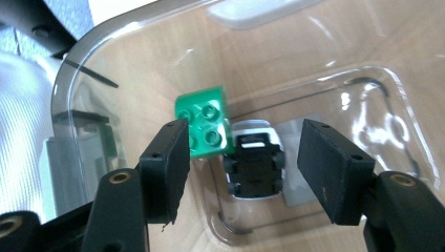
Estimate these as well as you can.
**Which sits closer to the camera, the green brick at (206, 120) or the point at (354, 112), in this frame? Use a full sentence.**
Between the green brick at (206, 120) and the point at (354, 112), the one more in the foreground is the green brick at (206, 120).

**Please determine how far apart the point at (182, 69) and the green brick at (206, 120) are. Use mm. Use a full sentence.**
The real-world distance between the point at (182, 69) and the green brick at (206, 120) is approximately 104mm.

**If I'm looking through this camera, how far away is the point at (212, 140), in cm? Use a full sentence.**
The range from the camera to the point at (212, 140) is 13.8cm.

